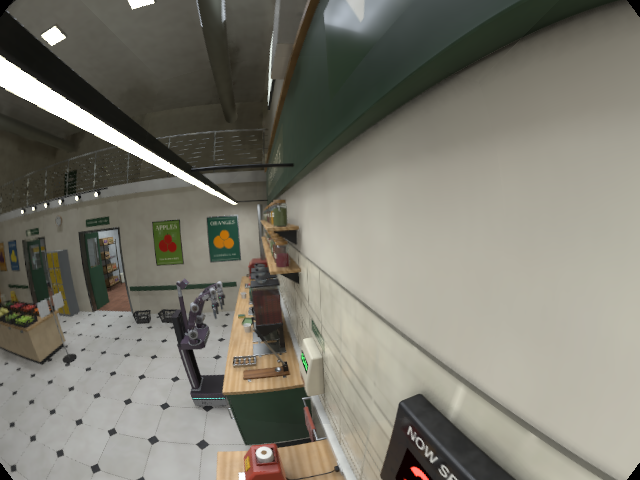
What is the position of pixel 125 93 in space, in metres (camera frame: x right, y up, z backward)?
(-7.404, 5.576, -5.480)

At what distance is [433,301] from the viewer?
39.0 centimetres

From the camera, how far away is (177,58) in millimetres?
4751

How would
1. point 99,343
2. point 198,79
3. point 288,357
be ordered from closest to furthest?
1. point 288,357
2. point 99,343
3. point 198,79

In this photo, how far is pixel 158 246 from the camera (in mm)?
4579

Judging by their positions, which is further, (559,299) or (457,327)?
(457,327)

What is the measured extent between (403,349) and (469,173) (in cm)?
38.6

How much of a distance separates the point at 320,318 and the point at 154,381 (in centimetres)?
314.1

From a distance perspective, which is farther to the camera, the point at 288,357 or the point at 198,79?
the point at 198,79

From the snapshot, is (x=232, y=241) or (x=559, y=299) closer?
(x=559, y=299)

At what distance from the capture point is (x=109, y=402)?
1.652 metres

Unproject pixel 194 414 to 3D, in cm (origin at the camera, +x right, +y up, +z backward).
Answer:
(-148.8, -206.9, -195.9)

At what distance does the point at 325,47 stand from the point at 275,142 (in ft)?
6.717

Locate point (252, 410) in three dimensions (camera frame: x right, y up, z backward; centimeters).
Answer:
(-56.4, -142.4, -154.5)

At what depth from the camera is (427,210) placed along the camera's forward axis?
0.397 metres

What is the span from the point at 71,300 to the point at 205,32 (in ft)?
24.688

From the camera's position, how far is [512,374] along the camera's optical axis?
0.207m

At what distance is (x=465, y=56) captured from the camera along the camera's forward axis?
0.214 meters

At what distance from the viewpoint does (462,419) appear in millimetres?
266

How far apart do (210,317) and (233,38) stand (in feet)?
24.394

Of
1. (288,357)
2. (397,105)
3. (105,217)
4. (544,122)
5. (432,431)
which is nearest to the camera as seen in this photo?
(544,122)

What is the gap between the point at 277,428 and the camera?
1624 millimetres

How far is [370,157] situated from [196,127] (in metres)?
10.642
